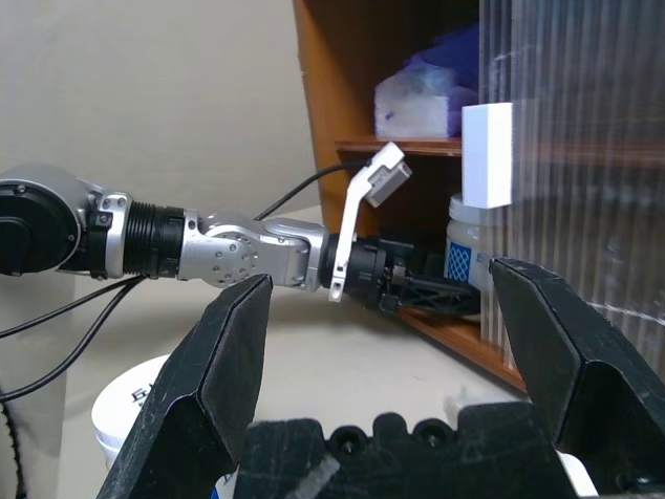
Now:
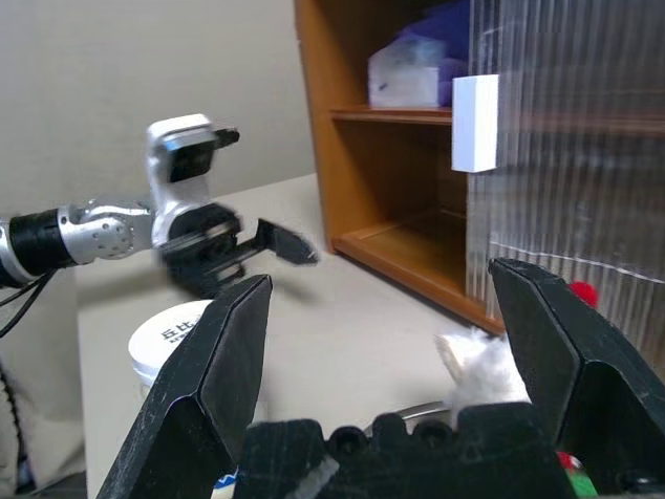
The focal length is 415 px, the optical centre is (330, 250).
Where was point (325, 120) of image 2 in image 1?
[329, 151]
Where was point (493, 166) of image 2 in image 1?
[508, 200]
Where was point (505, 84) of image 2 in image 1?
[519, 112]
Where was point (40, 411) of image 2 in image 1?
[41, 446]
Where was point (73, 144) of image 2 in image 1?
[85, 175]
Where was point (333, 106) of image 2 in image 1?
[337, 137]
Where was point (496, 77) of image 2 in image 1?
[510, 104]
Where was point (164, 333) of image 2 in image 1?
[134, 394]
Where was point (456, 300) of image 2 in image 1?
[471, 345]
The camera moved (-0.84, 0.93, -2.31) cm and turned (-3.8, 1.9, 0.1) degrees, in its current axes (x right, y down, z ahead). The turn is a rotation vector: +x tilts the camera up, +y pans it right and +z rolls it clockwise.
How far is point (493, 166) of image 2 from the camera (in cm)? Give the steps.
Same point in image 1: (508, 200)
Lens distortion: small
Corrected for the turn = (508, 200) rotated by (3.8, -1.9, -0.1) degrees = (494, 172)
Disparity in y = 172 - 166 = 6 px, too small to triangulate
Estimated depth: about 25.6 cm
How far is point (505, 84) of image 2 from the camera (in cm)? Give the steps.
Same point in image 1: (519, 112)
Lens distortion: small
Corrected for the turn = (519, 112) rotated by (3.8, -1.9, -0.1) degrees = (507, 83)
Disparity in x = 507 - 505 = 2 px, too small to triangulate
Estimated depth: about 23.8 cm
